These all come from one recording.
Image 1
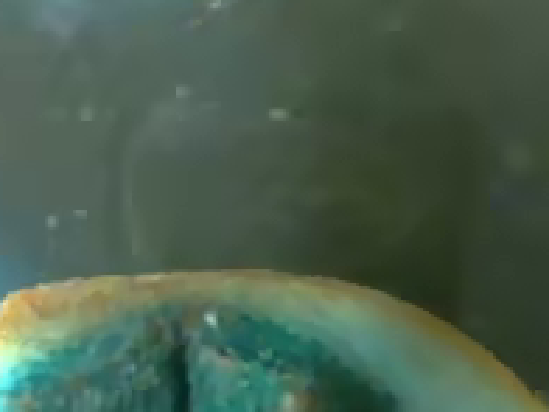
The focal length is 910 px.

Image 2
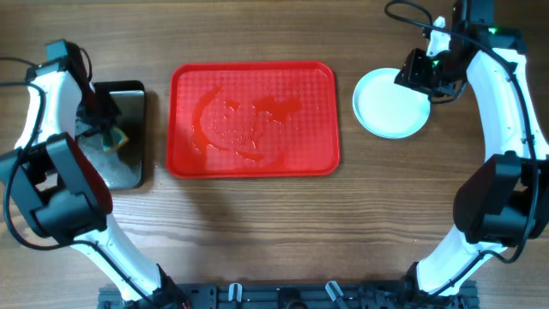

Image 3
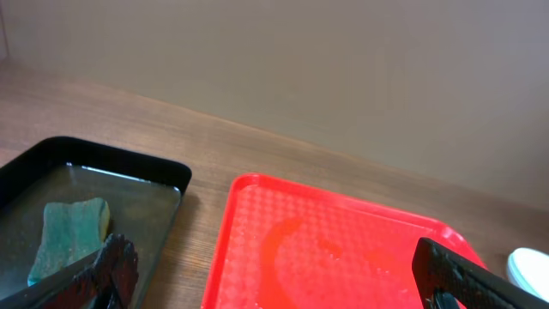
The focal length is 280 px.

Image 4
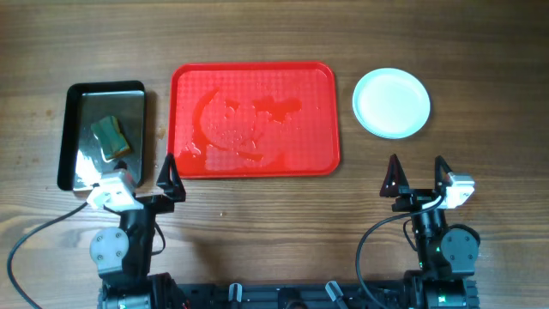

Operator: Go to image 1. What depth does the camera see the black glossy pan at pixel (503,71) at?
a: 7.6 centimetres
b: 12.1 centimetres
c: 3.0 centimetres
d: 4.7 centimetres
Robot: b
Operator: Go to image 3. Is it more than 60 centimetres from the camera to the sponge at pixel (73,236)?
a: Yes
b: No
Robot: b
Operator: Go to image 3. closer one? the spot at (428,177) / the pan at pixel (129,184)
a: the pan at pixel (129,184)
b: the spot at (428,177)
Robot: a
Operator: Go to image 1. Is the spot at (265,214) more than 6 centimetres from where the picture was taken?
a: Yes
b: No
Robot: a
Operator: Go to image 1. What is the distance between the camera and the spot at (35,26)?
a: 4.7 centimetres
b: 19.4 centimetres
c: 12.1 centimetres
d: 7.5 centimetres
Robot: c
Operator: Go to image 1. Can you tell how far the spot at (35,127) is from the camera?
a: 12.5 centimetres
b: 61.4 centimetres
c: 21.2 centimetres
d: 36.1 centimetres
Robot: a
